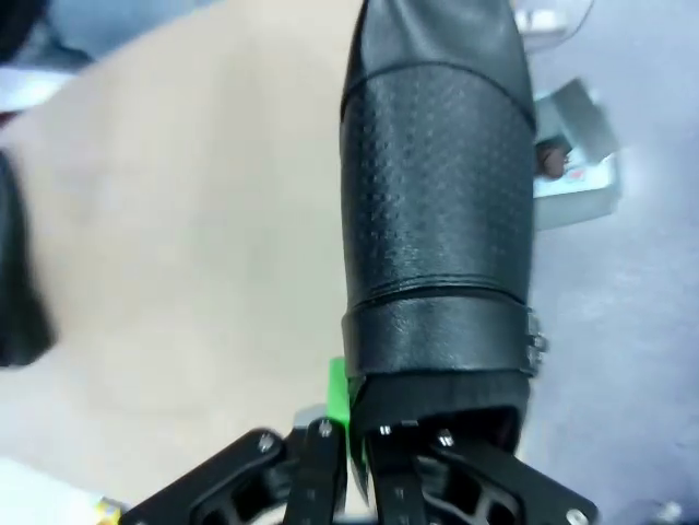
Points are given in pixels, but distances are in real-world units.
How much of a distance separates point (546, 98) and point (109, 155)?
0.696 meters

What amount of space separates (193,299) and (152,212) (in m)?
0.088

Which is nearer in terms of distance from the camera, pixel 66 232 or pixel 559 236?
pixel 66 232

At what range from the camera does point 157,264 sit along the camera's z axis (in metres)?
0.339

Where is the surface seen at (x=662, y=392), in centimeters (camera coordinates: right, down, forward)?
(123.6, 47.9, 115.3)

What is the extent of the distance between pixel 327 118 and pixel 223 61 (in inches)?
3.88

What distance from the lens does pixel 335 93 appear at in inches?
10.46

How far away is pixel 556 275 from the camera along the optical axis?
44.72 inches

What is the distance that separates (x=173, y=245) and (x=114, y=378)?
0.208 meters

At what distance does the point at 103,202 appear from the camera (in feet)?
1.084

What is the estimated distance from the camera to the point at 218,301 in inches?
13.33

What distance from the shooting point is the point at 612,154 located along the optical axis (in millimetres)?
634

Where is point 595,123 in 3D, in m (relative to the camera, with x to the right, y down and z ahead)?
(0.466, -0.279, 0.609)

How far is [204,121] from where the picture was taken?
11.37 inches

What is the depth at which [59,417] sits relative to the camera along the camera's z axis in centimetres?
46.3

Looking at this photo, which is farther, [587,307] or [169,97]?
[587,307]

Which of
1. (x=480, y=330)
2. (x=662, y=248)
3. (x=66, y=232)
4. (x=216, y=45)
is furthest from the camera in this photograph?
(x=662, y=248)

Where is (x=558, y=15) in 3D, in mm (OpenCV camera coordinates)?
(641, -778, 908)

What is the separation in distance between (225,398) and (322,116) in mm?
282

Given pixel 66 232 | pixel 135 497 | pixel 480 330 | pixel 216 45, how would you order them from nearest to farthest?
1. pixel 480 330
2. pixel 216 45
3. pixel 66 232
4. pixel 135 497

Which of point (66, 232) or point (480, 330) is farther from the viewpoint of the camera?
point (66, 232)

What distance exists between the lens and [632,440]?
122.7cm

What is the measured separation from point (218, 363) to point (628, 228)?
4.113ft
